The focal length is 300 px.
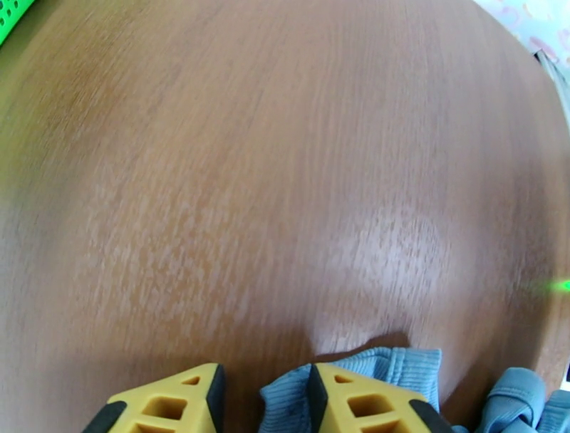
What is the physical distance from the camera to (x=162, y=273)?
0.300 feet

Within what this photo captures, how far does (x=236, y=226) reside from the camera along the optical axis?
0.098m

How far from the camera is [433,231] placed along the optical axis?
0.113 metres

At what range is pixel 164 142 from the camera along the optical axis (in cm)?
9.8

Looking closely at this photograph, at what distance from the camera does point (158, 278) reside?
91mm

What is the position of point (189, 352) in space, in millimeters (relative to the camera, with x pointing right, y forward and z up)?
(-27, 89, -42)

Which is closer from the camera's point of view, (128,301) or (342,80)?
(128,301)

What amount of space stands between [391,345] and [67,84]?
0.172m

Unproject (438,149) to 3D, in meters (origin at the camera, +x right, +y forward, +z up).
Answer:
(0.077, 0.120, 0.035)

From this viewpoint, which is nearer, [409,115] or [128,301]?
[128,301]

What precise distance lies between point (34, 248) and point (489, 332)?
0.206 m

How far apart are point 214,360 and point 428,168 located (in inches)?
4.53

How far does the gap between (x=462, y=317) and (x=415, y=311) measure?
3.1 cm

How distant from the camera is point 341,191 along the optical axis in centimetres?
10.7

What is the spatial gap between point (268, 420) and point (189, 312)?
4.6 centimetres

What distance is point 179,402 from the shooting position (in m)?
0.065

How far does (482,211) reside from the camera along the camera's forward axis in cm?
12.1

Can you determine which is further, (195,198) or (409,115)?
(409,115)

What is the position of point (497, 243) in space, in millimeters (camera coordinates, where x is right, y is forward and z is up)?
(117, 121, -10)

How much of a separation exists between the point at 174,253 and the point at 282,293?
1.47 inches

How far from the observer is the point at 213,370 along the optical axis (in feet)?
0.265
